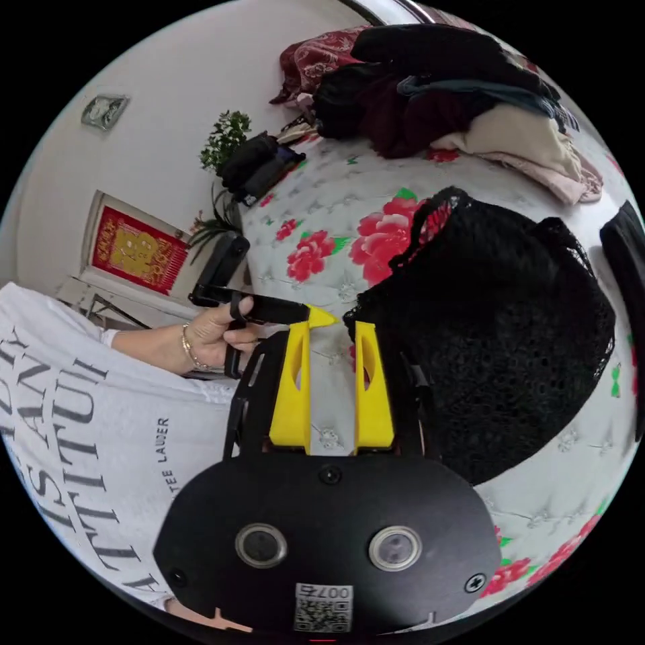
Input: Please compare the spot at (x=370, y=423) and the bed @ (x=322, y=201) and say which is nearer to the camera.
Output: The spot at (x=370, y=423)
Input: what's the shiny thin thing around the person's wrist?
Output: It's a bracelet.
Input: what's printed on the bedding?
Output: Red flowers with green leaves
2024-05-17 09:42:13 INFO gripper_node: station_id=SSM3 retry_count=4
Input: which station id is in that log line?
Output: SSM3
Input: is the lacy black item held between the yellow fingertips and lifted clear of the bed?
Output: No, it's lying on the bed.
